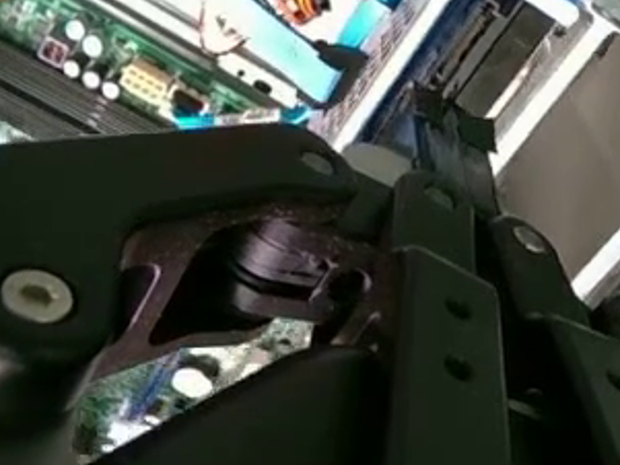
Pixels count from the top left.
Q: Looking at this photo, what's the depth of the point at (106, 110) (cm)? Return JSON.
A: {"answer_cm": 37.2}
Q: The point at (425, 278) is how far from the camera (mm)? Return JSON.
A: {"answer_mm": 94}
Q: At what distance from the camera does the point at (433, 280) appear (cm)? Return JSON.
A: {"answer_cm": 9.5}
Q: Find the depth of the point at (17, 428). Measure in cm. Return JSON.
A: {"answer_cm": 7.3}
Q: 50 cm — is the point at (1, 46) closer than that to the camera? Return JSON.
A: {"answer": true}
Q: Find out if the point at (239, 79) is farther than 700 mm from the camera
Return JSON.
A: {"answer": false}
